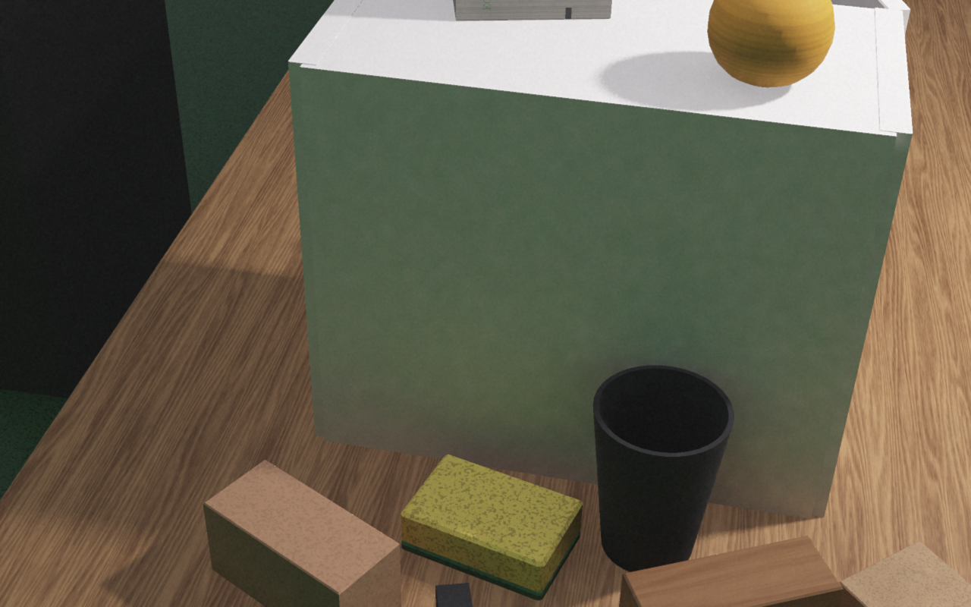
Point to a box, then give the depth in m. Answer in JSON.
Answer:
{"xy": [298, 545], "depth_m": 0.721}

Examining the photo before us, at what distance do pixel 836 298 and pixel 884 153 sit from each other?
90mm

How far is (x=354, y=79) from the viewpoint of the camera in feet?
2.337

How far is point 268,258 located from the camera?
103.5 cm

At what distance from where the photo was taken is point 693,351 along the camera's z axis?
2.516 feet

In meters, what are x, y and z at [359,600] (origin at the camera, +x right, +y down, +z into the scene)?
(-0.066, 0.156, 0.714)

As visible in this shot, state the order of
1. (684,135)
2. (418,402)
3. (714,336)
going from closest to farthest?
(684,135) → (714,336) → (418,402)

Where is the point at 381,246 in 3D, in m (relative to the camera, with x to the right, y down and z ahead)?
(-0.059, -0.032, 0.771)

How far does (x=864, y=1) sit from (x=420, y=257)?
31.3 centimetres

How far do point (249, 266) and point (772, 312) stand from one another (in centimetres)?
44.0

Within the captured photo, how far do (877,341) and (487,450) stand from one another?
0.309 m

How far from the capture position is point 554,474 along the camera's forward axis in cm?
84.3

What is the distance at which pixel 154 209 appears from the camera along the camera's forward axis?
8.217 feet

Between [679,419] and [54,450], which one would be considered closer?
[679,419]

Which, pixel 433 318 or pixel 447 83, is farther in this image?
pixel 433 318

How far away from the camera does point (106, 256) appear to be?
231.8 cm

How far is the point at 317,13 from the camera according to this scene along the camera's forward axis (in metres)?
3.508

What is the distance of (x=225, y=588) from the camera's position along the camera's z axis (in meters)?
0.766
